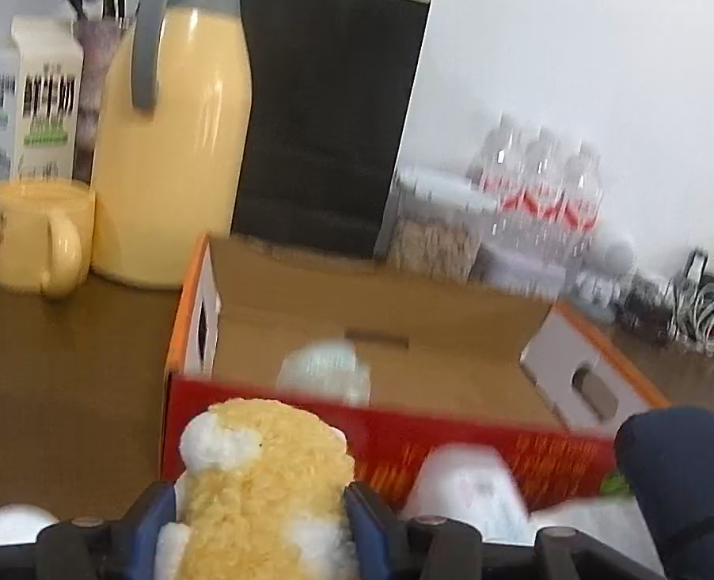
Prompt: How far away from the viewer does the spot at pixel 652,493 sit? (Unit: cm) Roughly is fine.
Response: Close to 22 cm.

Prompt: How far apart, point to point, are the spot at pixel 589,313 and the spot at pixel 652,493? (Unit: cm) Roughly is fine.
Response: They're about 64 cm apart.

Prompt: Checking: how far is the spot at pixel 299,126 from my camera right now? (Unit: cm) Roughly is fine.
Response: Maybe 64 cm.

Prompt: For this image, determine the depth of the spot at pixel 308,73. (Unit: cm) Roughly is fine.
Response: About 62 cm from the camera.

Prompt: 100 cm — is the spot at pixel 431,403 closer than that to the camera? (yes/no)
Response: Yes.

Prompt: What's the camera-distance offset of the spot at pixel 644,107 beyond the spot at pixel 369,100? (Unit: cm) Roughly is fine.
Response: by 16 cm

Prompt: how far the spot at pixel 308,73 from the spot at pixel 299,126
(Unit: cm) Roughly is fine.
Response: 6 cm or so.

